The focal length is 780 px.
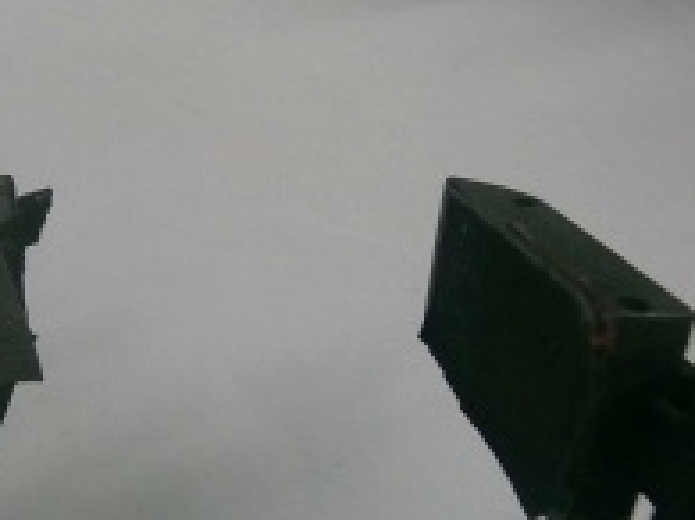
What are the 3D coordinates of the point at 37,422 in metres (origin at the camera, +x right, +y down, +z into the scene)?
(-0.058, 0.031, 0.137)

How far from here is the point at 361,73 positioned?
0.244m

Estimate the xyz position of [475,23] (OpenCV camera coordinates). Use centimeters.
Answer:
(4.2, -8.1, 28.0)

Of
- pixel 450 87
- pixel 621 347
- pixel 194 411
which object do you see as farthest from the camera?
pixel 450 87

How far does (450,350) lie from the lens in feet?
0.356

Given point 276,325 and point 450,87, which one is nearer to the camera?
point 276,325

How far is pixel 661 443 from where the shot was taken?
0.084m

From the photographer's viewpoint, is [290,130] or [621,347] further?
[290,130]

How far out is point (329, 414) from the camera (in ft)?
0.512

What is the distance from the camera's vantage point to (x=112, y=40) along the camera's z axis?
228 mm

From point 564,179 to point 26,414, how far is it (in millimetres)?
158

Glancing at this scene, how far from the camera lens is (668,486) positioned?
82mm

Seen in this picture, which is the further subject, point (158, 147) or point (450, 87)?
point (450, 87)

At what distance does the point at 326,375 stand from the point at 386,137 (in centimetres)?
8.6

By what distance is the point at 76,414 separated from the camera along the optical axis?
14.1 centimetres

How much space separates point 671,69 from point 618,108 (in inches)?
1.51

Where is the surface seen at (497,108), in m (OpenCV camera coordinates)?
(0.043, -0.045, 0.246)

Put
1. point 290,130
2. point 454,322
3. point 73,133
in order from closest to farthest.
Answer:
1. point 454,322
2. point 73,133
3. point 290,130

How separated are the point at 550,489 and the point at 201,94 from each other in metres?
0.161

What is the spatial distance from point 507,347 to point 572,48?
0.210 m

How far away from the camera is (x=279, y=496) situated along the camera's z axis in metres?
0.141

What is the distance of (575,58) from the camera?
0.910 feet

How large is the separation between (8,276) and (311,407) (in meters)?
0.077
